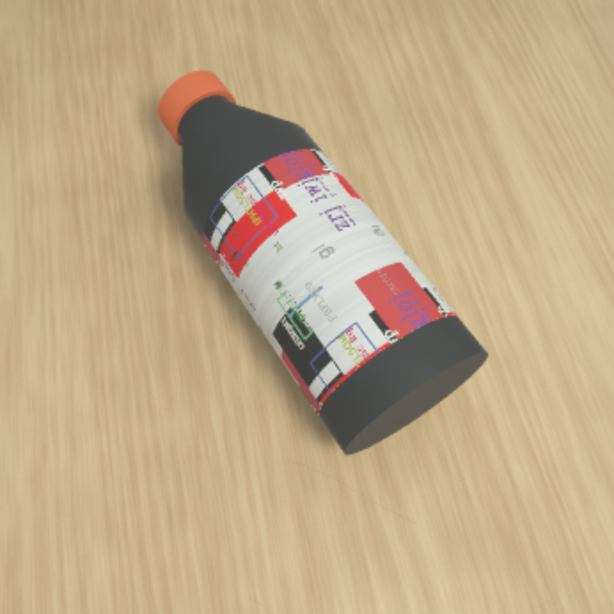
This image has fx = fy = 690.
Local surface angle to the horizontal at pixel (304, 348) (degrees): 58 degrees
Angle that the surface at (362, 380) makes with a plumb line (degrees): 54 degrees
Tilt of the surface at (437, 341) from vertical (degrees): 72 degrees
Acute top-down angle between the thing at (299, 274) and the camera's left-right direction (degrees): 57 degrees
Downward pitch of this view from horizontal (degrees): 65 degrees
